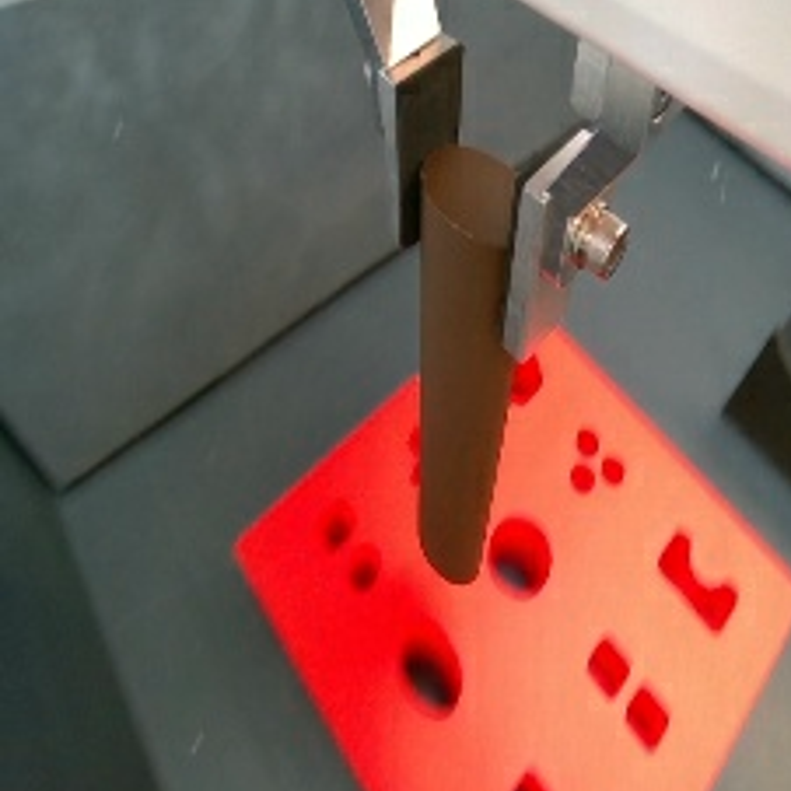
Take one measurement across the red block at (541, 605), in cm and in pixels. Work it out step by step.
Actual size ≈ 23.2 cm
Opposite edges: (358, 775), (690, 469)
Apparent size = √((690 − 358)² + (775 − 469)²) = 452 px
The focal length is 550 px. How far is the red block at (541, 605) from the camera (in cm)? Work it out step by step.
Distance from the camera = focal length × actual size / apparent size = 550 × 23.2 / 452 = 28.2 cm
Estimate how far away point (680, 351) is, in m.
0.45
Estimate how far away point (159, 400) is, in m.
0.38
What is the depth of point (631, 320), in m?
0.46
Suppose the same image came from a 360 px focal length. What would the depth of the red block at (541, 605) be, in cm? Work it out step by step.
Distance from the camera = focal length × actual size / apparent size = 360 × 23.2 / 452 = 18.5 cm
